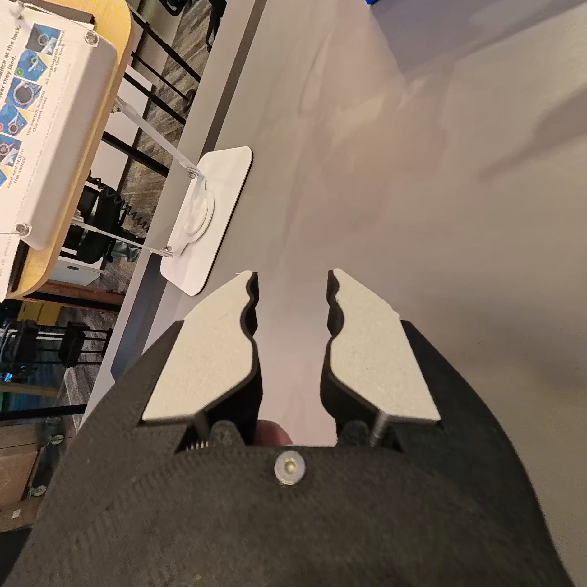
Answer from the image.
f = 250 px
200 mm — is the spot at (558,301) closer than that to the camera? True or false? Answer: True.
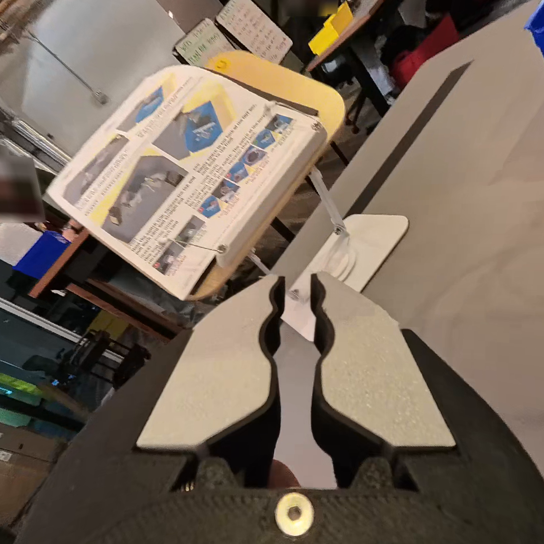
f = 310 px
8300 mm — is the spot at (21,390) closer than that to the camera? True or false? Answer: True.
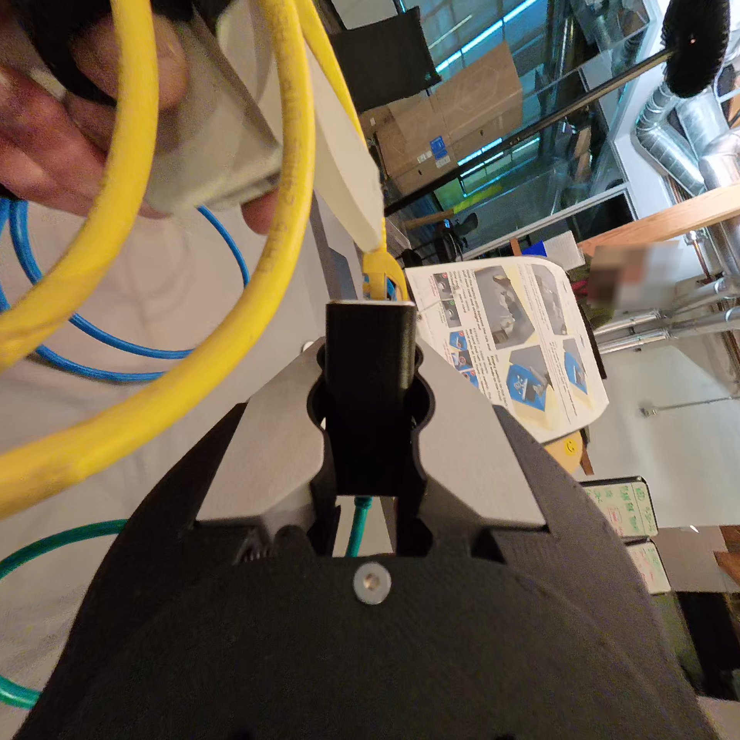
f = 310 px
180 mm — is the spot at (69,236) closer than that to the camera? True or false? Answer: False.
